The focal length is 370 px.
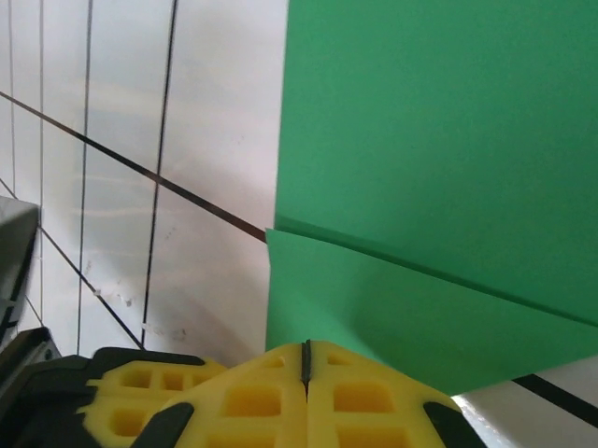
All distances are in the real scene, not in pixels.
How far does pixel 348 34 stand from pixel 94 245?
22.1cm

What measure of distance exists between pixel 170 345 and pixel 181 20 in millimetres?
154

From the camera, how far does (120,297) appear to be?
0.227 m

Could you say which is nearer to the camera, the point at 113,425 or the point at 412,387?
the point at 412,387

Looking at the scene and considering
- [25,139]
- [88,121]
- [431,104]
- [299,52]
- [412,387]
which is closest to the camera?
[412,387]

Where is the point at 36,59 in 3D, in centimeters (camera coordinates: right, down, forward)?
(-21.5, -13.9, 30.1)

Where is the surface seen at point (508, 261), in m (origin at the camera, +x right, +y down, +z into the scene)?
(0.047, 0.008, 0.081)

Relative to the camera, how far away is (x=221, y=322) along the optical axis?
157 mm

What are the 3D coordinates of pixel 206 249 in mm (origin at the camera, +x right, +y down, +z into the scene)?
(-40, 9, 159)

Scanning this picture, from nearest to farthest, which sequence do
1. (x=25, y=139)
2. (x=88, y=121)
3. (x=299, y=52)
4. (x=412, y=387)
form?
(x=412, y=387), (x=299, y=52), (x=88, y=121), (x=25, y=139)

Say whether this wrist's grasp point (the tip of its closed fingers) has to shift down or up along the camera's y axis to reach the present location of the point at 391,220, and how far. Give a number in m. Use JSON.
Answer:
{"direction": "up", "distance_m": 0.036}

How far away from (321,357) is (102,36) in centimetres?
22.6

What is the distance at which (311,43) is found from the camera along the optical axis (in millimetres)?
112

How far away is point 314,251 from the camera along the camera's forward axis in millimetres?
119

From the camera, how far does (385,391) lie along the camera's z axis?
0.226ft

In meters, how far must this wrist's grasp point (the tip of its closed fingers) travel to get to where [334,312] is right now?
0.024

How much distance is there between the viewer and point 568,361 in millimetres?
75

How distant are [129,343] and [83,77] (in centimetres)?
17.3

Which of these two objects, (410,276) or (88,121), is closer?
(410,276)

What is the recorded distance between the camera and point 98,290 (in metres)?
0.250

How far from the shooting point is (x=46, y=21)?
277 mm

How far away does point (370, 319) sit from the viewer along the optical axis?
0.344 ft

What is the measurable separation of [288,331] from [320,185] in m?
0.053

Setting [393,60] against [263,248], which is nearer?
[393,60]

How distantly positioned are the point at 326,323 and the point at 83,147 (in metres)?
0.219

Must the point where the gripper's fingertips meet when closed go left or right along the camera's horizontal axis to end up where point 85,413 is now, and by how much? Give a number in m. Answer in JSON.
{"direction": "left", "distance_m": 0.064}

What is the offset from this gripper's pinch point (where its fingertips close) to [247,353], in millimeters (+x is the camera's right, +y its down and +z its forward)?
(-23, 16, 54)
